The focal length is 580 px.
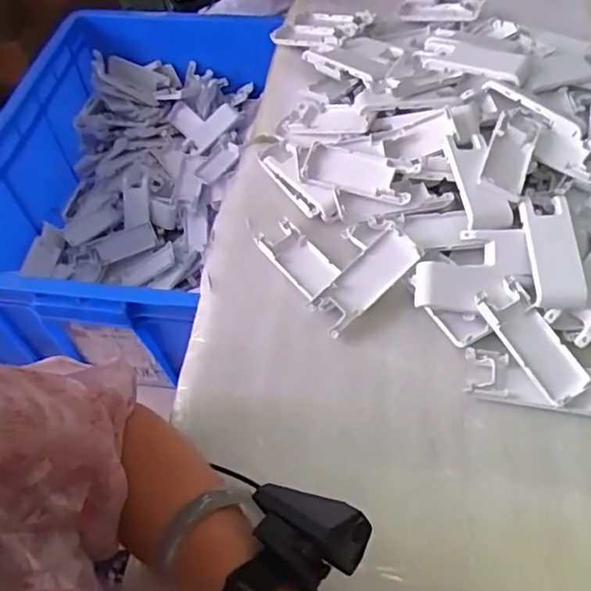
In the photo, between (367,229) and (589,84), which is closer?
(367,229)

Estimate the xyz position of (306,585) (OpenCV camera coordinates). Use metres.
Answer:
(0.006, 0.159, 0.319)

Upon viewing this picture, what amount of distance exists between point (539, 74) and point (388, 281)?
0.928 ft

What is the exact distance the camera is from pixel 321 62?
643 mm

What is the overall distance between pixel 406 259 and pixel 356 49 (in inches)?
12.50

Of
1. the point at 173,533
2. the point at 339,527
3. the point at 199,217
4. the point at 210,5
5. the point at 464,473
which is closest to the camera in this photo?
the point at 339,527

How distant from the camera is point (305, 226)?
1.824 ft

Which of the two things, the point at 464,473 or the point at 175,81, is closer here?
the point at 464,473

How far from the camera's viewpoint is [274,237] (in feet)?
1.78

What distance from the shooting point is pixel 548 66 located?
0.59 meters

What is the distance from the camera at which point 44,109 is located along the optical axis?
887 mm

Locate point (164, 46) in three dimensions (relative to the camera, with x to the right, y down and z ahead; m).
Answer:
(-0.203, -0.386, 0.904)

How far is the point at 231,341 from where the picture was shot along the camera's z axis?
49.7 cm

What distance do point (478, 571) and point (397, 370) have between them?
15.1cm

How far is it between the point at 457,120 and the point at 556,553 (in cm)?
37.9

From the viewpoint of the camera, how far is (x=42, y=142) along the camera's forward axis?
2.978ft

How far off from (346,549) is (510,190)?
326mm

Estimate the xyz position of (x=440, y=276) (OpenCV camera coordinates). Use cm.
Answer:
(12.0, -1.6, 48.2)

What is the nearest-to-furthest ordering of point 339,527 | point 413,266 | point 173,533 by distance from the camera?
point 339,527
point 173,533
point 413,266

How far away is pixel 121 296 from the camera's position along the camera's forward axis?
23.13 inches

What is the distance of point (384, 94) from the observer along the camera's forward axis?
56.4cm

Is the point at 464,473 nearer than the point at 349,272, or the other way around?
the point at 464,473

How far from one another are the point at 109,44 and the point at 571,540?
2.945ft
